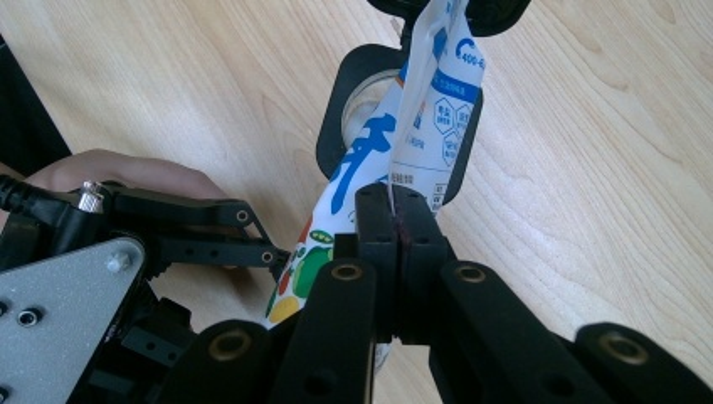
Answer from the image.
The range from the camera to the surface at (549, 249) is 0.26 m.
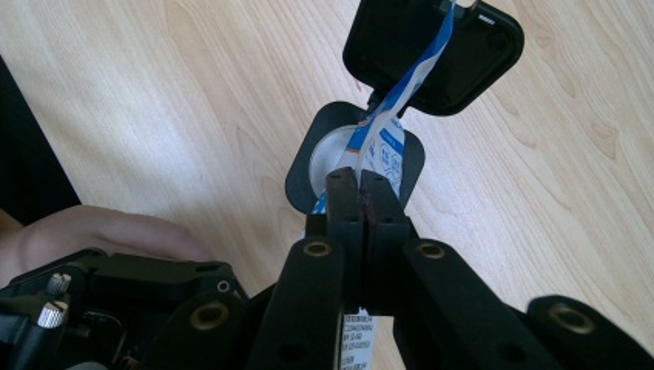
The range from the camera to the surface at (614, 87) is 0.31 m.
